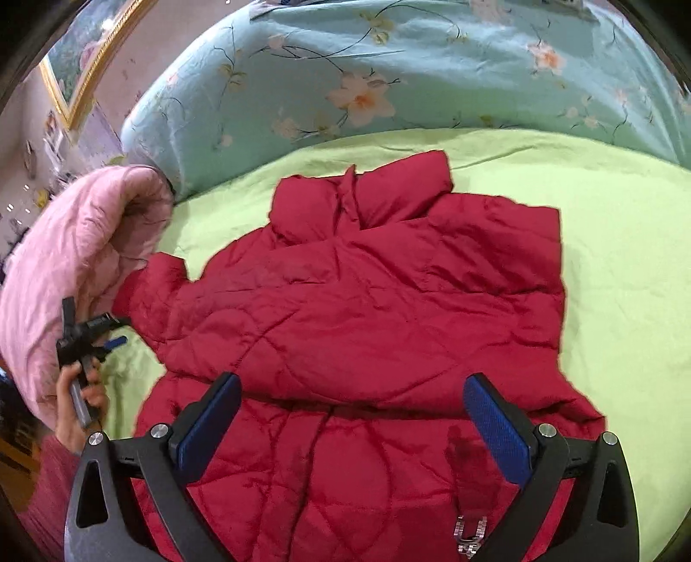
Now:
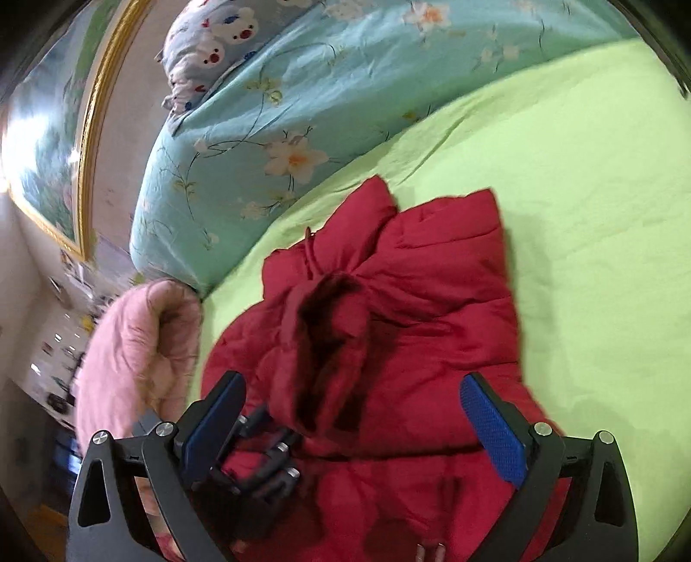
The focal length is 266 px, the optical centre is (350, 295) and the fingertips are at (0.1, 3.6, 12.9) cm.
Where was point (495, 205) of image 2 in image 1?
[559, 224]
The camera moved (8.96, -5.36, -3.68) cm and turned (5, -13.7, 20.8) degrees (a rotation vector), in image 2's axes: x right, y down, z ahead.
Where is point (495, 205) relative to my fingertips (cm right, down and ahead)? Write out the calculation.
In image 1: (559, 224)
Lens distortion: too large to triangulate
Depth ~ 18.1 cm
Right of the camera ~ 11.6 cm
Down from the camera ~ -7.2 cm
From the fingertips = (right, down, depth) - fingertips = (11.6, -7.2, 18.1) - (0.1, 3.6, 12.9) = (11.5, -10.8, 5.2) cm
Is that point where the fingertips would close? no
